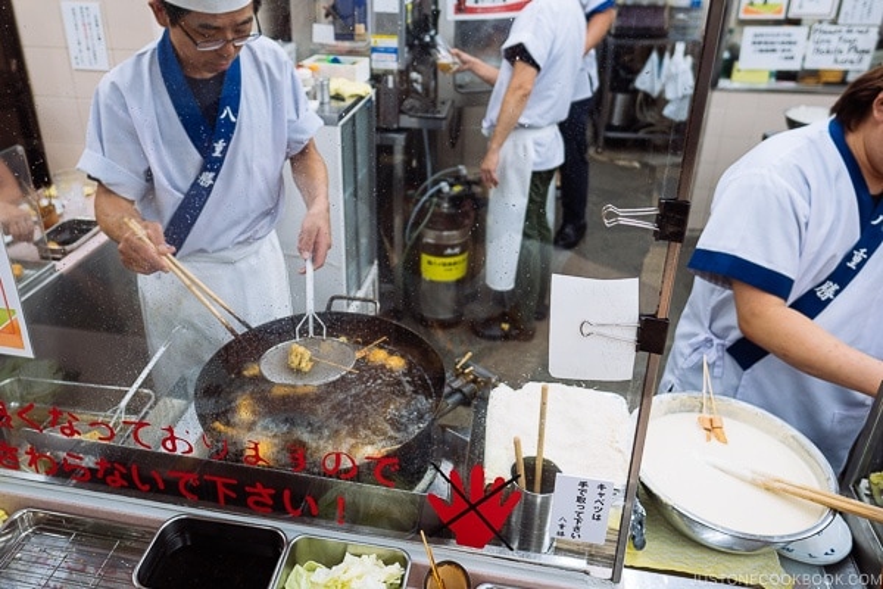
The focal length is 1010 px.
Tell me the actual length of the large metal bowl at (761, 424). Tell me briefly.

Somewhere around 0.4 m.

In the real world, how long is the wooden chopsticks at (193, 284)? Answer in a sentence.

My estimate is 0.3 m.

Which of the black wok at (324, 408) or the large metal bowl at (761, 424) is the shorter distance from the camera? Answer in a sentence.

That would be the black wok.

